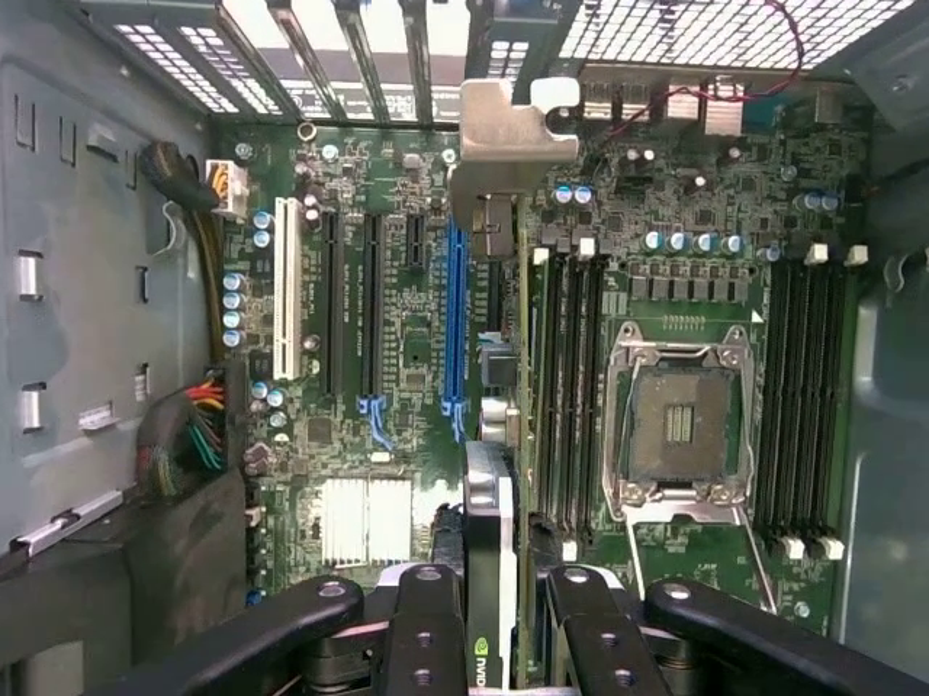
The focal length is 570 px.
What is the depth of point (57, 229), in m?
0.17
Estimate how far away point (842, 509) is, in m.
0.30
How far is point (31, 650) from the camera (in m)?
0.15
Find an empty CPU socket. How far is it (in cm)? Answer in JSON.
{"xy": [681, 421], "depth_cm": 29.2}
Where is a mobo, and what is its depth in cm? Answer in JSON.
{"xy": [423, 364], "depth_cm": 28.6}
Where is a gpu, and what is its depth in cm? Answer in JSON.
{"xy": [489, 495], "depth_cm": 13.4}
